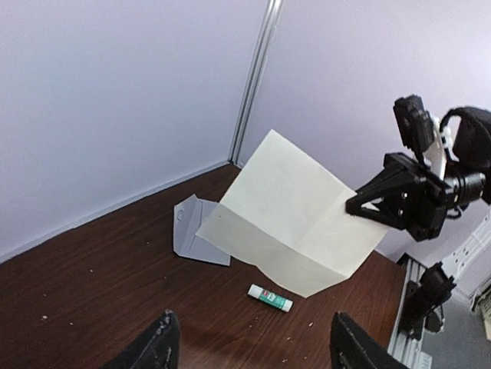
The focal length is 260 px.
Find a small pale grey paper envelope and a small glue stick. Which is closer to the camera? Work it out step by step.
Small pale grey paper envelope: at (193, 211), depth ≈ 66.4 cm
Small glue stick: at (258, 292), depth ≈ 48.2 cm
Depths: 48.2 < 66.4
Closer to the camera: small glue stick
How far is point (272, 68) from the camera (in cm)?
78.7
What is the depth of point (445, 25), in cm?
44.5
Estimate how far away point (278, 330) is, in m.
0.44
